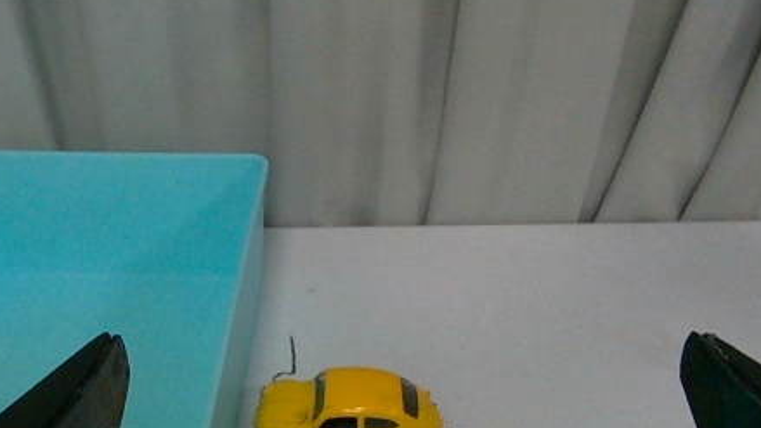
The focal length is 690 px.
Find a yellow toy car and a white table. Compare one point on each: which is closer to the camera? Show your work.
Yellow toy car: at (351, 415), depth: about 36.4 cm
White table: at (578, 338), depth: about 46.9 cm
Compare the depths: 36.4 < 46.9
Closer: yellow toy car
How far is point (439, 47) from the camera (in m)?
0.486
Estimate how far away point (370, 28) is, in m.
0.470
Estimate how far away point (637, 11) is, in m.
0.476
